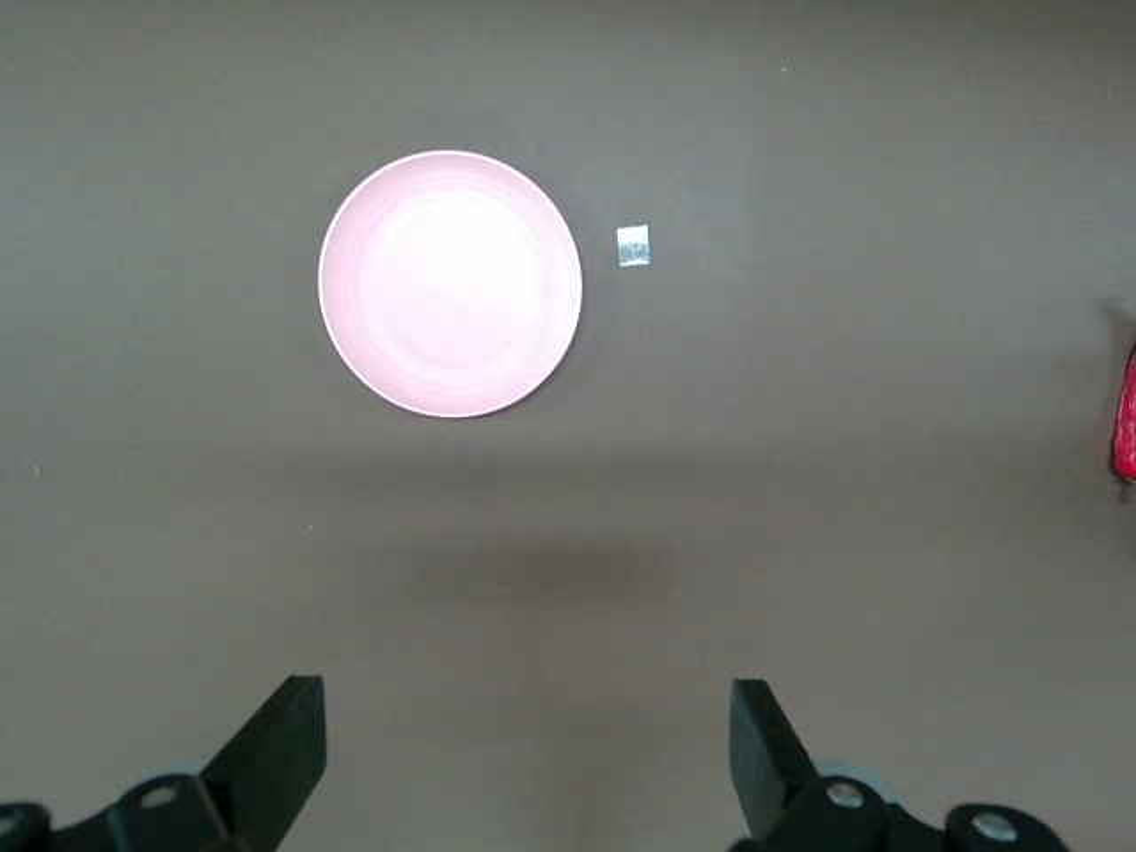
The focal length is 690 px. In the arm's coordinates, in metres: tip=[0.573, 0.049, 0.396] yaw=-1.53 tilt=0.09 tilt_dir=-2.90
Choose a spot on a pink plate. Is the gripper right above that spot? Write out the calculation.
Pink plate: pixel (451, 288)
Spot straight below the gripper: (551, 421)
Error right in the image ~ -0.075 m
Error up in the image ~ 0.108 m
Image right, in the arm's axes = (cos(yaw), sin(yaw)) = (cos(-1.53), sin(-1.53)) = (0.041, -0.999)
Image up, in the arm's axes = (-sin(yaw), cos(yaw)) = (0.999, 0.041)
Move = error right * image right + error up * image up = -0.075 * (0.041, -0.999) + 0.108 * (0.999, 0.041) = (0.105, 0.079) m
Goal = tip + move = (0.573, 0.049) + (0.105, 0.079) = (0.678, 0.128) m
Distance to move = sqrt(0.105**2 + 0.079**2) = 0.131 m
Lined up (within 0.02 m)? 0.131 >= 0.02, so no
